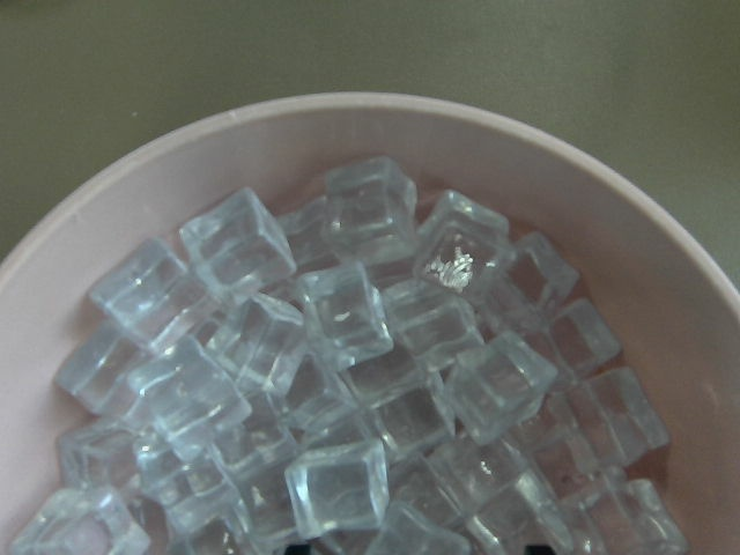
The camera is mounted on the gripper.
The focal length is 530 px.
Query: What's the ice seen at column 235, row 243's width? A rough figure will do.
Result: 27 mm
